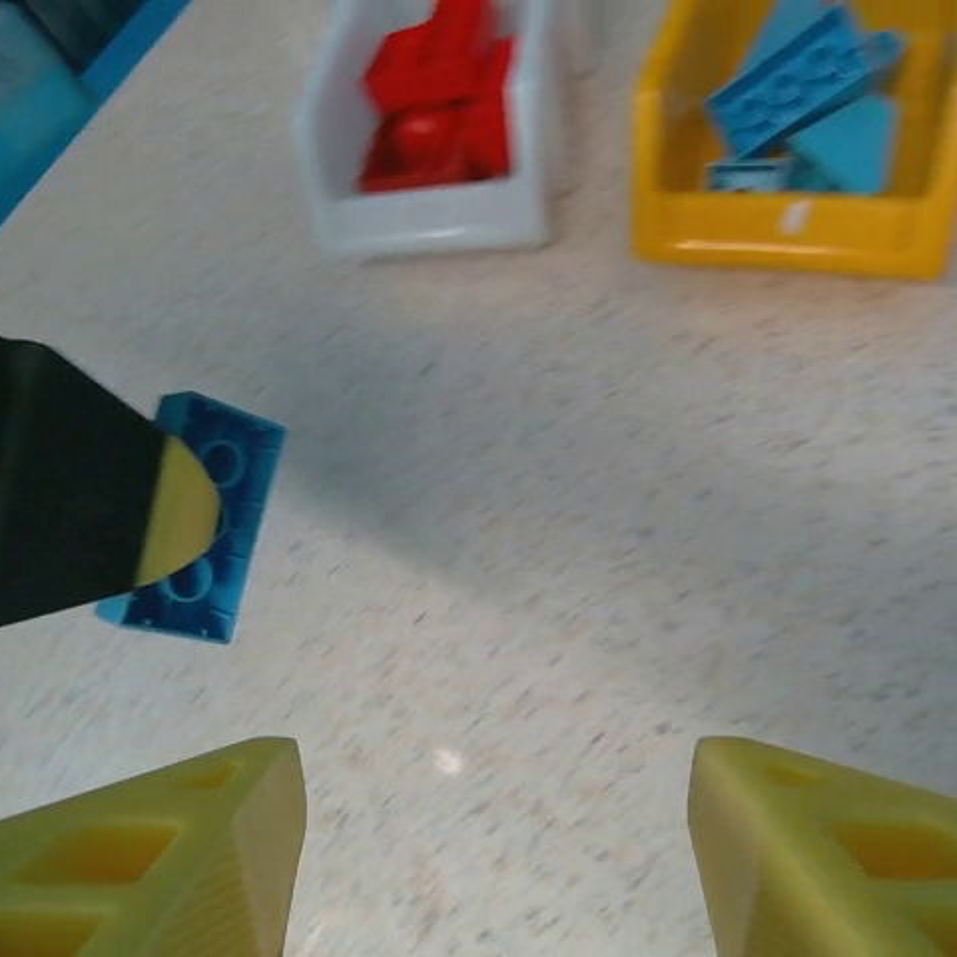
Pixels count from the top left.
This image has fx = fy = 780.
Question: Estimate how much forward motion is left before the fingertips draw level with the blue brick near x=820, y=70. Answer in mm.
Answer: 301

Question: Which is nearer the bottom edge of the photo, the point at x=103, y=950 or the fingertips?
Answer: the point at x=103, y=950

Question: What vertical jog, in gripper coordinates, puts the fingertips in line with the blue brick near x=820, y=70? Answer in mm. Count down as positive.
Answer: -85

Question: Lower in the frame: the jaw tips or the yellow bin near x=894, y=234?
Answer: the jaw tips

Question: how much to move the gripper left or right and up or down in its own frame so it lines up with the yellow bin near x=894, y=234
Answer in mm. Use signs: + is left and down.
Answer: -148, -30

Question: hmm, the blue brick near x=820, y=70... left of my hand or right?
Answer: right

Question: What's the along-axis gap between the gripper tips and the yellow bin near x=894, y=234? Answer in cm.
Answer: 22.7

